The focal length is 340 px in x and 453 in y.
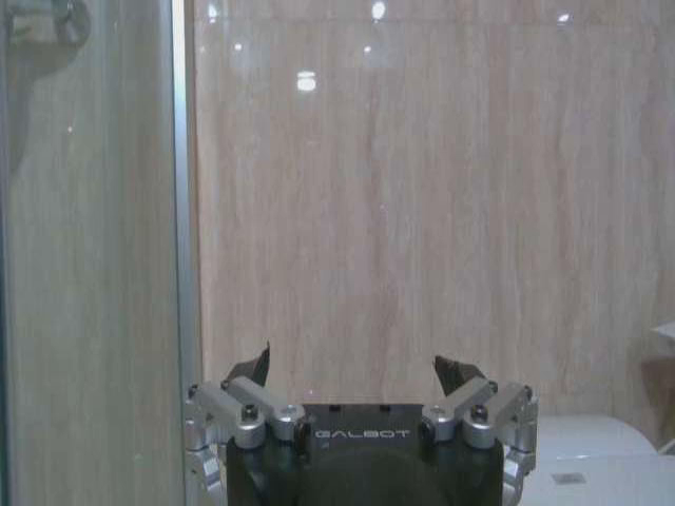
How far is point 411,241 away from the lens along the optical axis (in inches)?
27.16

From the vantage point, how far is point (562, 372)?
70.2 centimetres

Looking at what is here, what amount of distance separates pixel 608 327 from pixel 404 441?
0.792 metres

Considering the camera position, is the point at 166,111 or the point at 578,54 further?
the point at 578,54

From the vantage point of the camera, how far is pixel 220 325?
25.44 inches

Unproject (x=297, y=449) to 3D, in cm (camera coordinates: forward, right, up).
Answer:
(11.6, -1.5, -4.8)

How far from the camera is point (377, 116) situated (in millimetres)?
692

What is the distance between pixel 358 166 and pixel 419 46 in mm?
230

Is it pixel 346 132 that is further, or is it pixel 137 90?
pixel 346 132

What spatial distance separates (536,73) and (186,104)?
70.9 cm

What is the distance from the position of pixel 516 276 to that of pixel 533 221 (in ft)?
0.308

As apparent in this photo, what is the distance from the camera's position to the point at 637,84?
72.4 centimetres

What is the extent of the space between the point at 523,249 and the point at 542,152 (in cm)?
16.0

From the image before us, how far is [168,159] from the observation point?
589mm

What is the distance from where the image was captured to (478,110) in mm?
707

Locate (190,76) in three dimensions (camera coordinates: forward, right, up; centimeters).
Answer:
(63.6, -28.9, 26.6)

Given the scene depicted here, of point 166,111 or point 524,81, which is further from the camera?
point 524,81

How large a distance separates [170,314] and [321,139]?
372 mm

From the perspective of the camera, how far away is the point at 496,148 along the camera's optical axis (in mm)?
707

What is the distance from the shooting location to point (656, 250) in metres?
0.712

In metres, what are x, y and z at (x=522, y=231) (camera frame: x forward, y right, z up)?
(0.705, 0.373, 0.051)
